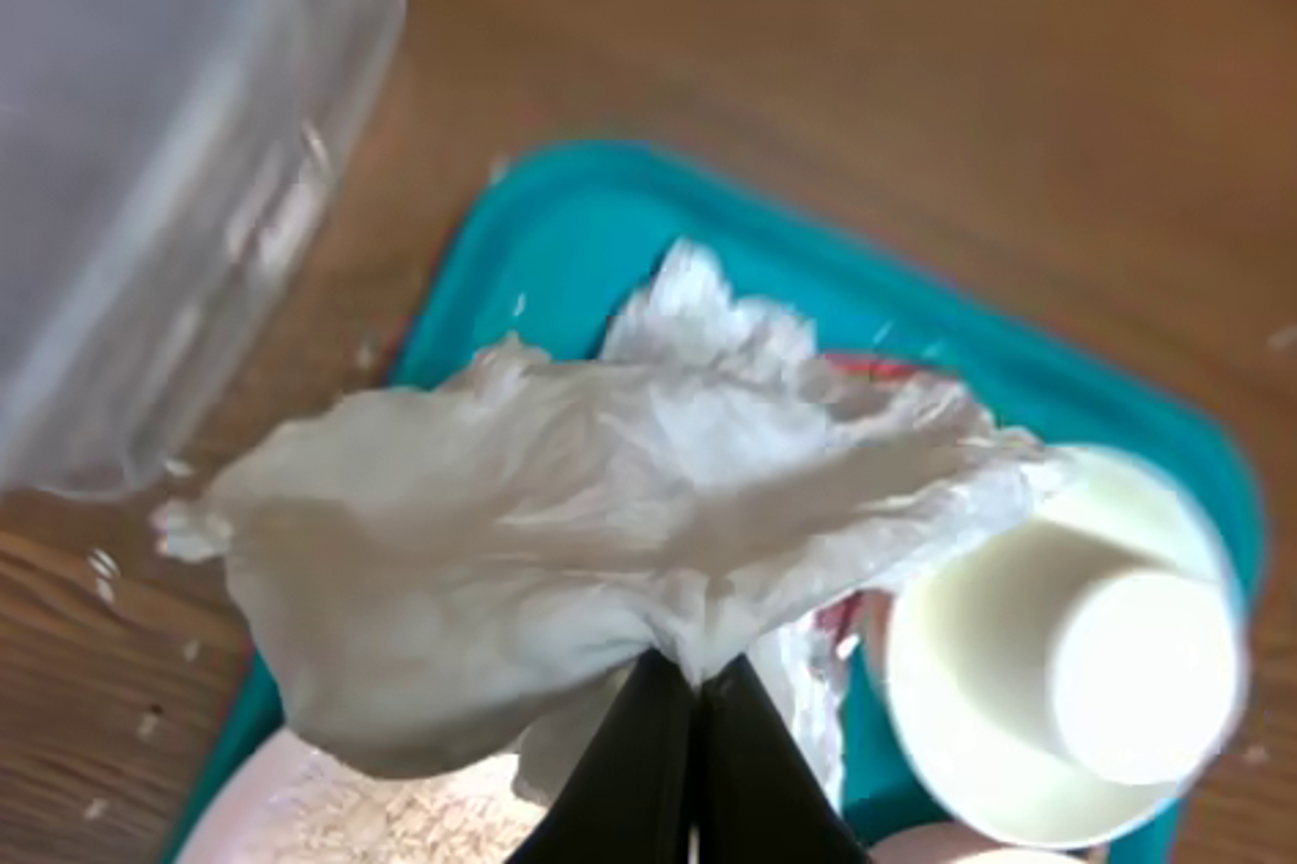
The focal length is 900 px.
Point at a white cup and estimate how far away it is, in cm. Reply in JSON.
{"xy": [1068, 659], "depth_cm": 22.3}
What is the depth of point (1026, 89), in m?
0.327
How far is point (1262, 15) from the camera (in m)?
0.350
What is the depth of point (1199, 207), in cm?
34.1
